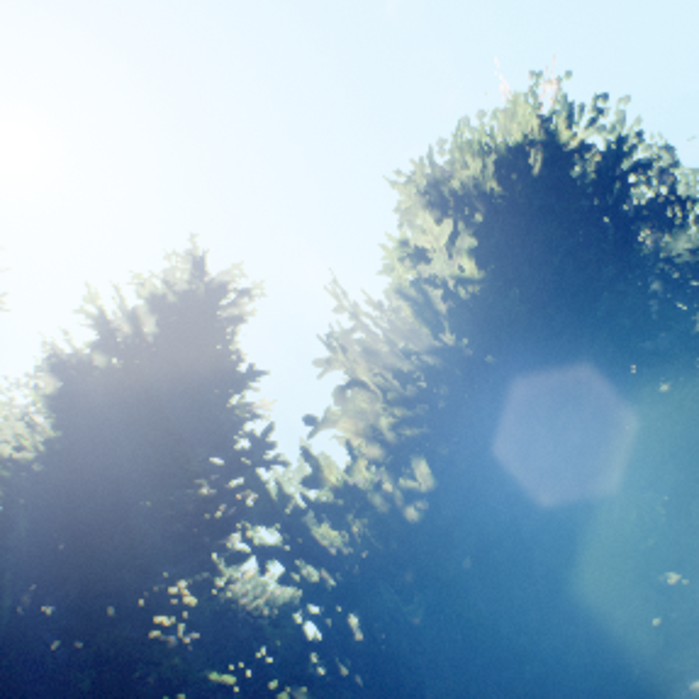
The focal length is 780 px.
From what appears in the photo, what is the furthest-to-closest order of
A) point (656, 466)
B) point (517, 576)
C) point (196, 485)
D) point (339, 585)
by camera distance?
point (656, 466), point (196, 485), point (339, 585), point (517, 576)

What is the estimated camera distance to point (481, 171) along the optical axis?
1216 cm

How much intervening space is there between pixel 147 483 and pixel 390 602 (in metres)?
4.21

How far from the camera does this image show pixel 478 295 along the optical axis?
948cm

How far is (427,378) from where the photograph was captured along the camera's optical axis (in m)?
9.42

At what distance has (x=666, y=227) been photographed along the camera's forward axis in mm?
20584

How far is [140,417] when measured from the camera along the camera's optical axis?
10.4 metres

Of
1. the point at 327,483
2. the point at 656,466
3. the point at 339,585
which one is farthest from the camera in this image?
the point at 656,466

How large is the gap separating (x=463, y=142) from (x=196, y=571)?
78.3 feet

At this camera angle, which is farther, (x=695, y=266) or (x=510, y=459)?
(x=695, y=266)

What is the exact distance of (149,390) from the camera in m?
10.8

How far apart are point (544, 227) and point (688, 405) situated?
11.0ft

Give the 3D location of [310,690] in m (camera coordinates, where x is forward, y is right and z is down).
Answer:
(8.29, -0.36, 3.63)

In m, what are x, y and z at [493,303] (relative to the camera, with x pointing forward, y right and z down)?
(9.37, 1.80, -0.56)

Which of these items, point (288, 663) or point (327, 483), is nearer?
point (288, 663)

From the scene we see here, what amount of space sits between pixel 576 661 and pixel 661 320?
5.03 m

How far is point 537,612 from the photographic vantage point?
7.16m

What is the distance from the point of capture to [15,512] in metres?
9.70

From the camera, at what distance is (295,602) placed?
34.4 m

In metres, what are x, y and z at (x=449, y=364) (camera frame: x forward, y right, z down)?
(9.34, 1.26, 0.18)

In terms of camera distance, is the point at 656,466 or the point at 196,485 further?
the point at 656,466

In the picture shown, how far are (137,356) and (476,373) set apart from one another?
452cm

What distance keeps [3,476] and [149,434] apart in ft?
5.81
